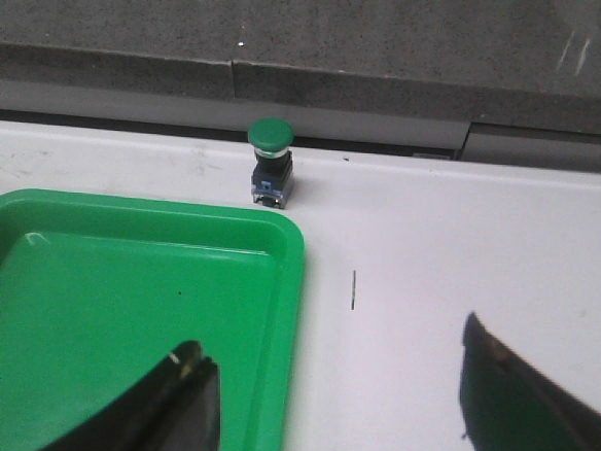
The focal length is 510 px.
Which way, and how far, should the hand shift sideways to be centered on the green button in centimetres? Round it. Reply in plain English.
Compared with the fingertips, the green button sits off to the side by 5 cm to the left.
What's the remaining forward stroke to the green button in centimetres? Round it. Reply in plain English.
In the gripper's forward direction, the gap from the tips to the green button measures 32 cm.
